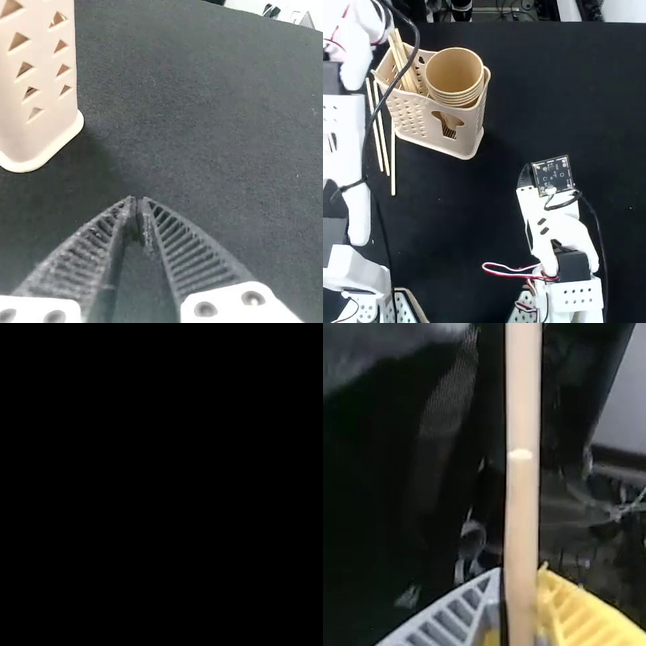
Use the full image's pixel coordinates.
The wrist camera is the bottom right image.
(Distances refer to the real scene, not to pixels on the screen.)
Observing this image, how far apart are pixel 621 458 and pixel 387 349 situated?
142.8cm

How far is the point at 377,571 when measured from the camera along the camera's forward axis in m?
0.681

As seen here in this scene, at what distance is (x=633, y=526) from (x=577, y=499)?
0.179 m

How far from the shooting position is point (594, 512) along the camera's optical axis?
62.33 inches

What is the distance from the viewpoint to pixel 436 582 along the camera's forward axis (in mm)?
758

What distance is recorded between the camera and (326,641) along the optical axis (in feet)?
1.361

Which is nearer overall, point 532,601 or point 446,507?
point 532,601

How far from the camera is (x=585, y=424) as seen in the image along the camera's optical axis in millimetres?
1620

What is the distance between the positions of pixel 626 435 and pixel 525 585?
156.5cm

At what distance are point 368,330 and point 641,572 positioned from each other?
119.7cm

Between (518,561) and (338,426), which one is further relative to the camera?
(338,426)

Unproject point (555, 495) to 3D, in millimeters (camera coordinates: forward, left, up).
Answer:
(1615, -198, -31)

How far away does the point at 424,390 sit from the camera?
1.727ft

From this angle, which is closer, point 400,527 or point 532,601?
point 532,601

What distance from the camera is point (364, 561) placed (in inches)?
26.05

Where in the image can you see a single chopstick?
(522, 370)

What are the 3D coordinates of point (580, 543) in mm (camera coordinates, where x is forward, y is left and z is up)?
(1486, -245, -151)

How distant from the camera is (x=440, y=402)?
54.9 cm
